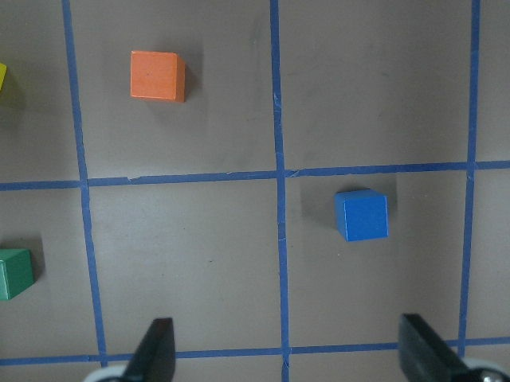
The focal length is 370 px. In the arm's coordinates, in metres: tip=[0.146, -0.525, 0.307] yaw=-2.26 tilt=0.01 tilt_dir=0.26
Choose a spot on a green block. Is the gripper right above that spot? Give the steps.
Green block: pixel (17, 276)
Going straight down, the gripper lands at: (268, 215)
Error right in the image ~ -0.308 m
Error up in the image ~ -0.068 m
Image right, in the arm's axes = (cos(yaw), sin(yaw)) = (cos(-2.26), sin(-2.26)) = (-0.636, -0.772)
Image up, in the arm's axes = (-sin(yaw), cos(yaw)) = (0.772, -0.636)
Move = error right * image right + error up * image up = -0.308 * (-0.636, -0.772) + (-0.068) * (0.772, -0.636) = (0.143, 0.281) m
Target = tip + move = (0.146, -0.525) + (0.143, 0.281) = (0.289, -0.244) m
Length of the move = sqrt(0.143**2 + 0.281**2) = 0.315 m
Lined up (within 0.02 m)? 0.315 >= 0.02, so no
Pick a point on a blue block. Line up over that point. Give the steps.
Blue block: pixel (362, 210)
Going straight down, the gripper lands at: (268, 215)
Error right in the image ~ 0.104 m
Error up in the image ~ 0.012 m
Image right, in the arm's axes = (cos(yaw), sin(yaw)) = (cos(-2.26), sin(-2.26)) = (-0.636, -0.772)
Image up, in the arm's axes = (-sin(yaw), cos(yaw)) = (0.772, -0.636)
Move = error right * image right + error up * image up = 0.104 * (-0.636, -0.772) + 0.012 * (0.772, -0.636) = (-0.057, -0.088) m
Target = tip + move = (0.146, -0.525) + (-0.057, -0.088) = (0.089, -0.613) m
Length of the move = sqrt((-0.057)**2 + (-0.088)**2) = 0.105 m
Lined up already (within 0.02 m)? 0.105 >= 0.02, so no
